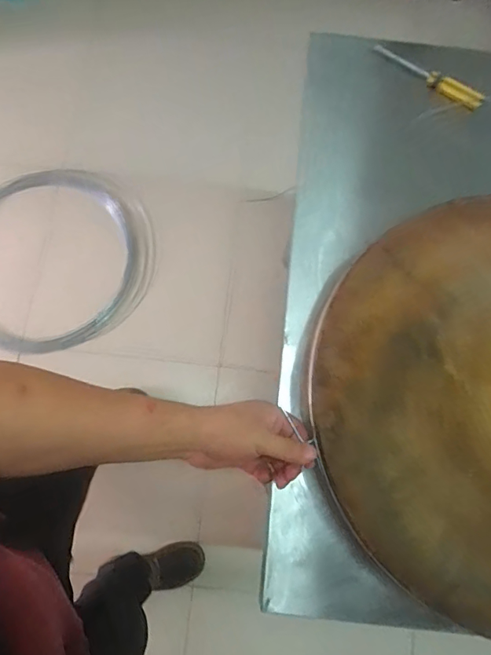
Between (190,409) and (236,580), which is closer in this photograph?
(190,409)

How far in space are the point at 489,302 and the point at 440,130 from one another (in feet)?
1.090

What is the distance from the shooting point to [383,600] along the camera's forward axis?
0.503 m

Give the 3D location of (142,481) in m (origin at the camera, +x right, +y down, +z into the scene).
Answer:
(-0.272, 0.407, 1.188)

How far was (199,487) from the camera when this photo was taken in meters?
1.215

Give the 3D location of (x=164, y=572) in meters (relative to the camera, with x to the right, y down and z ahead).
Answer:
(-0.212, 0.643, 1.183)

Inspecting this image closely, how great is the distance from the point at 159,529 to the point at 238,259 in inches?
32.98

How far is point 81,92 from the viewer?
1.811 meters

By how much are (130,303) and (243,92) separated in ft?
3.482

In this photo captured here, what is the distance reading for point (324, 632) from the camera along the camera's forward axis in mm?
1372

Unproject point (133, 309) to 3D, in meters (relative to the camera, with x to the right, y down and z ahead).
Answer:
(-0.354, -0.058, 1.411)

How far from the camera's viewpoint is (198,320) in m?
1.442

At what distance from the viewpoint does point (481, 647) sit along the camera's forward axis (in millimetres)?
1238

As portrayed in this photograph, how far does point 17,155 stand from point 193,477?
4.733 ft

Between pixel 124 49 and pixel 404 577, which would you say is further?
pixel 124 49

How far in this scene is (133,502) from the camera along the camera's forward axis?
1.178m

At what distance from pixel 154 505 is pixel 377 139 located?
101.0cm

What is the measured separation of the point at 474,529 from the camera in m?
0.448

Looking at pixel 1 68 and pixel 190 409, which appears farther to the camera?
pixel 1 68

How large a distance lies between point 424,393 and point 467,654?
1.199 metres

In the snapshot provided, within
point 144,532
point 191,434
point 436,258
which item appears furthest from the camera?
point 144,532

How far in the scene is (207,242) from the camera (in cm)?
149.5

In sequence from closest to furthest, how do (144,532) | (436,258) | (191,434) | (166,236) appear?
(191,434), (436,258), (144,532), (166,236)
